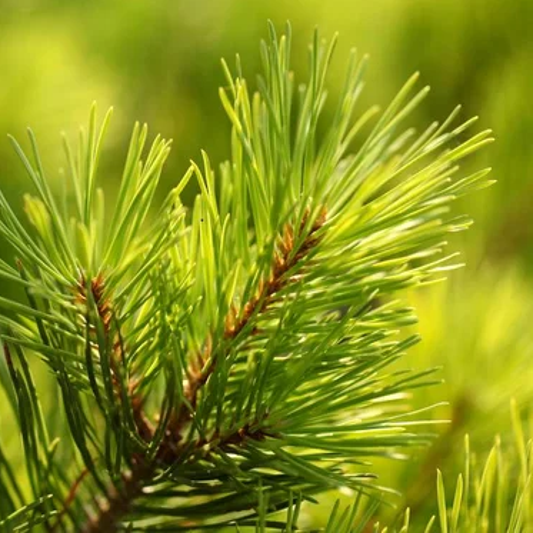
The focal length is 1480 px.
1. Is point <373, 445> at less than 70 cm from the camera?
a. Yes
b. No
a
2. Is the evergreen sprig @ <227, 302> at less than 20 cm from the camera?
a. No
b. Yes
a
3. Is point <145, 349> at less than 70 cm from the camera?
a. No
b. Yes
b
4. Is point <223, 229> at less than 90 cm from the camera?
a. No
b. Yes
b
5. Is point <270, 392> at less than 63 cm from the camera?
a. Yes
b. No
a
